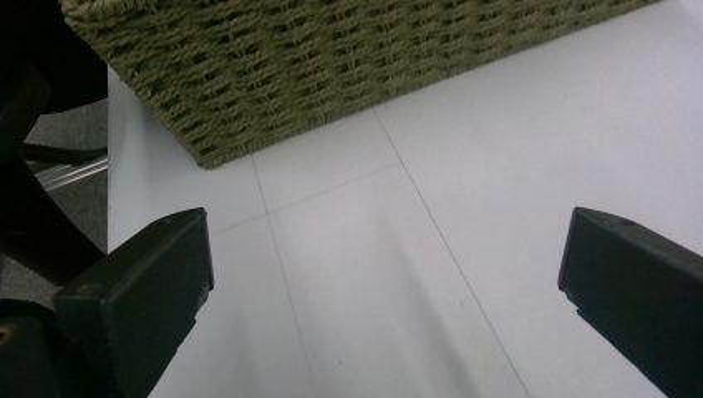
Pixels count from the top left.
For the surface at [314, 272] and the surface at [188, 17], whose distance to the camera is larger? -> the surface at [314, 272]
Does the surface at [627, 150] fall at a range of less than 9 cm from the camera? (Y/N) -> N
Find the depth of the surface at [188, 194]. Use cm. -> 24.3 cm
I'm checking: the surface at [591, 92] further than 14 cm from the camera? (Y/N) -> Y
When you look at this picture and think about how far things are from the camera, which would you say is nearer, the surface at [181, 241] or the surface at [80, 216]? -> the surface at [181, 241]
